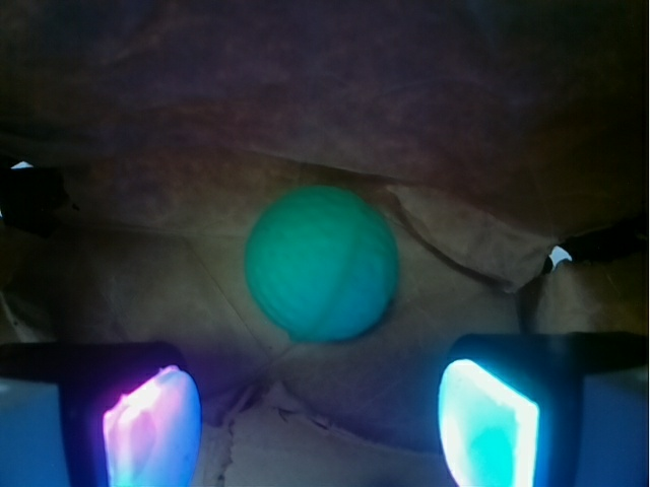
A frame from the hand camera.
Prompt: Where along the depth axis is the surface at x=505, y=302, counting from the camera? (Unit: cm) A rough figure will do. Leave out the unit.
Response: 10

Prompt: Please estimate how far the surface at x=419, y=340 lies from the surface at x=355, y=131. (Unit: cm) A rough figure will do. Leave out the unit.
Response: 6

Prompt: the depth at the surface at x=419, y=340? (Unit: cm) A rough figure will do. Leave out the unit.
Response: 10

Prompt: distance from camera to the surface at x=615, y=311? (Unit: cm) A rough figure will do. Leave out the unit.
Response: 8

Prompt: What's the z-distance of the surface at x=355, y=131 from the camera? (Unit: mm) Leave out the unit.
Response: 70

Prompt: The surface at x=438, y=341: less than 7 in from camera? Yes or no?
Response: yes

